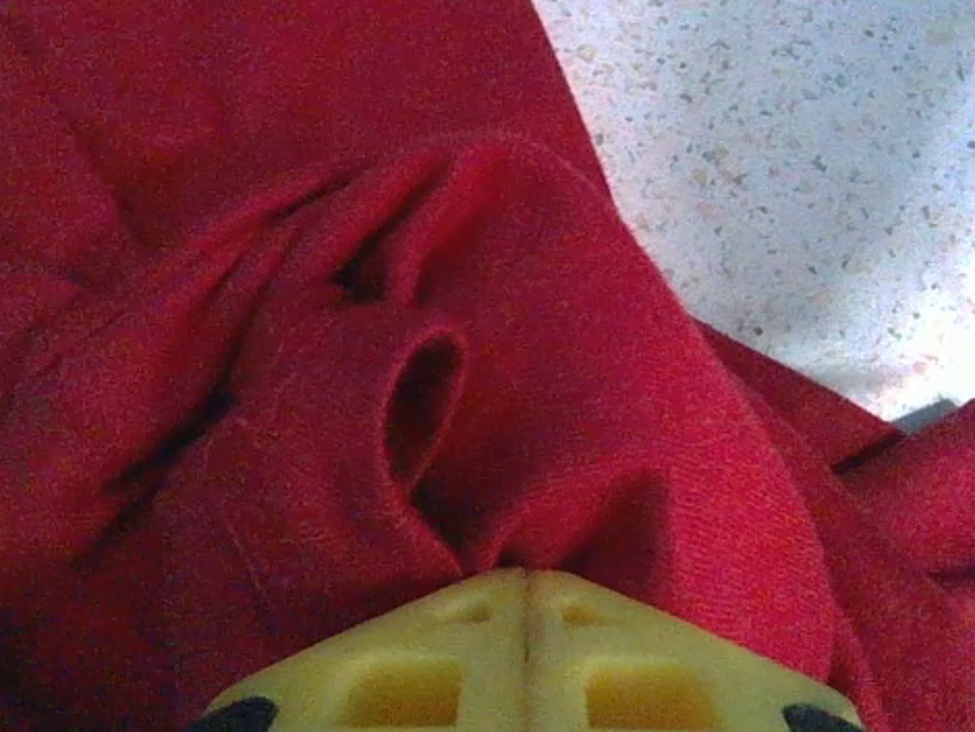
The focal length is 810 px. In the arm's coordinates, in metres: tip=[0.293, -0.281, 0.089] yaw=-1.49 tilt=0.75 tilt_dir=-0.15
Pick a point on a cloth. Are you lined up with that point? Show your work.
Cloth: at (268, 328)
Spot straight below the gripper: (451, 579)
Offset right in the picture: about -0.032 m
Offset up in the picture: about 0.037 m
Picture right, in the arm's axes = (cos(yaw), sin(yaw)) = (cos(-1.49), sin(-1.49)) = (0.081, -0.997)
Picture up, in the arm's axes = (-sin(yaw), cos(yaw)) = (0.997, 0.081)
Move = offset right * picture right + offset up * picture up = -0.032 * (0.081, -0.997) + 0.037 * (0.997, 0.081) = (0.034, 0.035) m
Goal = tip + move = (0.293, -0.281) + (0.034, 0.035) = (0.327, -0.246) m
Distance to move = sqrt(0.034^2 + 0.035^2) = 0.049 m
Lined up (within 0.02 m)? 0.049 >= 0.02, so no
